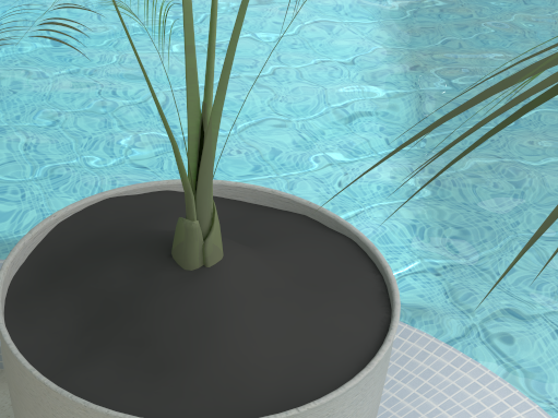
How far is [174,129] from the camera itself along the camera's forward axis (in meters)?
3.92

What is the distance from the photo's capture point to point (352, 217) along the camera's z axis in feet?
11.3

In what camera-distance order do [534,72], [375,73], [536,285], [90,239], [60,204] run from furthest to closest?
[375,73]
[60,204]
[536,285]
[90,239]
[534,72]

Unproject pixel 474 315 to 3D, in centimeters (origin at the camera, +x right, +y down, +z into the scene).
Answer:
(60, 33, 303)

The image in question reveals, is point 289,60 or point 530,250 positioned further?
point 289,60

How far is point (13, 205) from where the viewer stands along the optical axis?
11.1 ft

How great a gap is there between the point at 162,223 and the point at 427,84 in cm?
287

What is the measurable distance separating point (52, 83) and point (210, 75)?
2.97m

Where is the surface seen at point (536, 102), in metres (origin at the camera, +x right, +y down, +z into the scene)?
(0.16, -0.07, 0.62)

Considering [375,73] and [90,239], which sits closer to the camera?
[90,239]

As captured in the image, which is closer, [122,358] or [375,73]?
[122,358]

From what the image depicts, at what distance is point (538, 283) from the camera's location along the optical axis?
3191 millimetres

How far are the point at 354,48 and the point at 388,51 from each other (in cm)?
16

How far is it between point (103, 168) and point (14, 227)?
49cm

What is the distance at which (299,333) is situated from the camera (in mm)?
1478

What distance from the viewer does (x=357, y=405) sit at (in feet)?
4.78

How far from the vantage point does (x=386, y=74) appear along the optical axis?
4.47 metres

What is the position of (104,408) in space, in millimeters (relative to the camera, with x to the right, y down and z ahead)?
(-244, 279, 1323)

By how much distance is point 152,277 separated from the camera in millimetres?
1503

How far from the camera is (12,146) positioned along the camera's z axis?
12.2 ft

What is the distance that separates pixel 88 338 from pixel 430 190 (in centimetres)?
235

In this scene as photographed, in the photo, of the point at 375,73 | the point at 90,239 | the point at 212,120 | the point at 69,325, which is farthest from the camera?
the point at 375,73

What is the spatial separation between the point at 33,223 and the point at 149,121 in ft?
2.78
